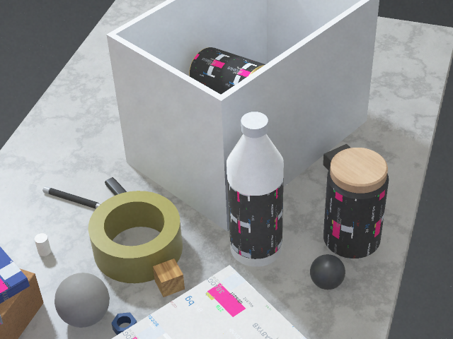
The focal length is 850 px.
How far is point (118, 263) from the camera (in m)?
1.028
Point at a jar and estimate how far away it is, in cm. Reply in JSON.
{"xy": [355, 203], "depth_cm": 99.2}
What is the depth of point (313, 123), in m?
1.143
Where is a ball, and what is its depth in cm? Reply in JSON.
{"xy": [327, 272], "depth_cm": 100.5}
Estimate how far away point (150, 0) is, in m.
1.522
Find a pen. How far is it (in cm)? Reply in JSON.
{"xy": [71, 197], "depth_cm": 115.2}
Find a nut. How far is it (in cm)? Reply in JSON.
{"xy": [122, 320], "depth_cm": 100.3}
